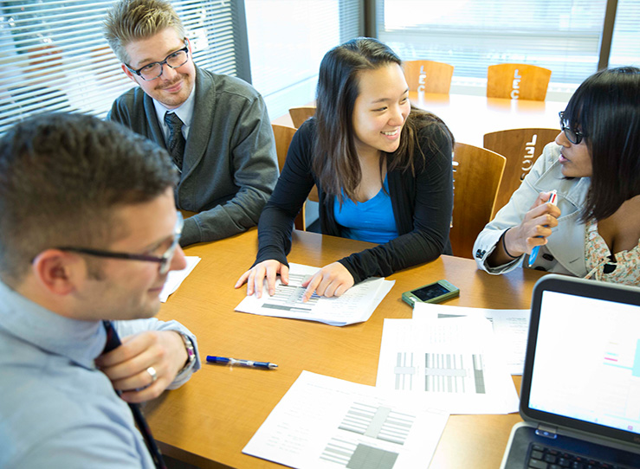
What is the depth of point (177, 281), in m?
1.529
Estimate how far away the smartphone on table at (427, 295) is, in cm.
135.4
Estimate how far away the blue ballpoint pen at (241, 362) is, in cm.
117.2
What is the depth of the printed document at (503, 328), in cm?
123.6
